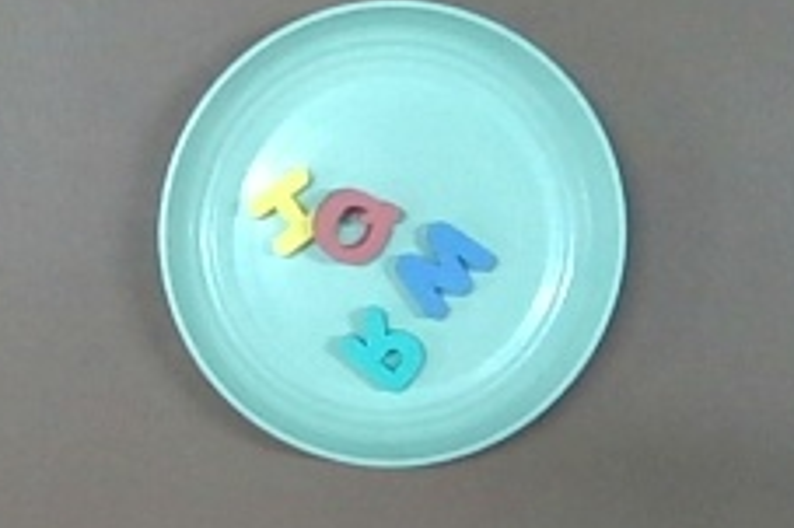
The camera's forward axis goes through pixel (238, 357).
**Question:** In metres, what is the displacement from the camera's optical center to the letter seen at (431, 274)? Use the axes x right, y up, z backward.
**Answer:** (0.085, 0.037, -0.597)

